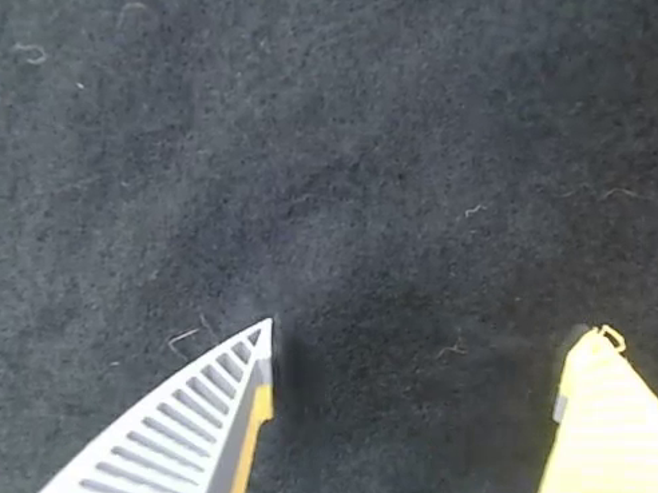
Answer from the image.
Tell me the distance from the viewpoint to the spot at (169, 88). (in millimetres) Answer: 120 millimetres
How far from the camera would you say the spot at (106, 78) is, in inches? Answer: 4.7 inches
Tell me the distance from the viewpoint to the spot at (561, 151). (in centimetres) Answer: 12.4 centimetres
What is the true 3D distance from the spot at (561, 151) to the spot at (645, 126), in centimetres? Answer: 1.7 centimetres
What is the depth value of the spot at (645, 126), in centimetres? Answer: 12.4 centimetres
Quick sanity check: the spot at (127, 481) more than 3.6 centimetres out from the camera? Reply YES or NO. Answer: YES
